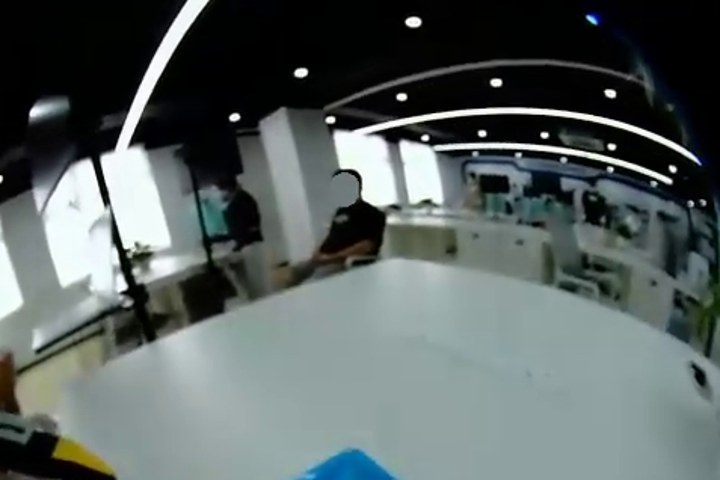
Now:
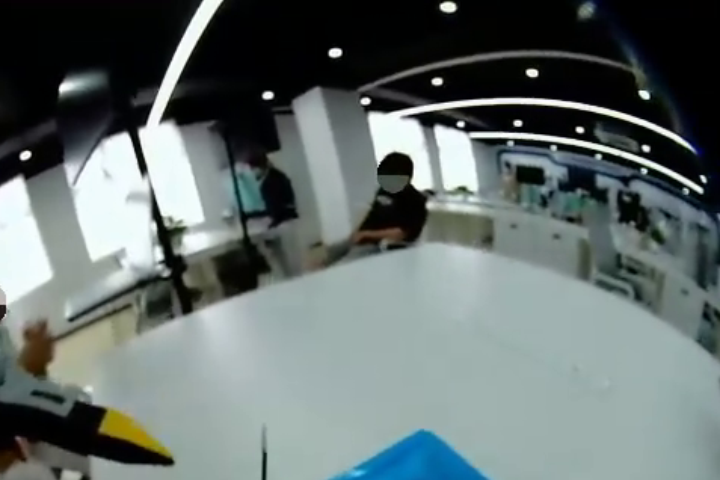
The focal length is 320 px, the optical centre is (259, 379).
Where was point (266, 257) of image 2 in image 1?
[231, 280]
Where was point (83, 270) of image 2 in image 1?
[53, 297]
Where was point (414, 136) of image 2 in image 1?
[378, 152]
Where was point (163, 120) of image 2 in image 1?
[132, 144]
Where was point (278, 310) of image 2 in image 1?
[234, 335]
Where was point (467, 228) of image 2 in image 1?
[430, 241]
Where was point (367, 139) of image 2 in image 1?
[332, 157]
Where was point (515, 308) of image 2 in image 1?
[468, 319]
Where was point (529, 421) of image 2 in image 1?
[475, 431]
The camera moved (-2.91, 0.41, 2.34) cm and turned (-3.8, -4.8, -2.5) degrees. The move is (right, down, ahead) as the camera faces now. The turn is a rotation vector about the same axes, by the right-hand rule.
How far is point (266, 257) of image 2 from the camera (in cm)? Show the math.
Same point in image 1: (231, 280)
Lens distortion: small
Corrected for the turn = (231, 280) rotated by (3.8, 4.8, 2.5) degrees = (262, 256)
Shift in x = 262 - 266 = -4 px, too small to triangulate
Depth by eye: about 218.4 cm
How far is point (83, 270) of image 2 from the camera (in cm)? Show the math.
Same point in image 1: (53, 297)
Lens distortion: too large to triangulate
Depth by eye: about 341.7 cm
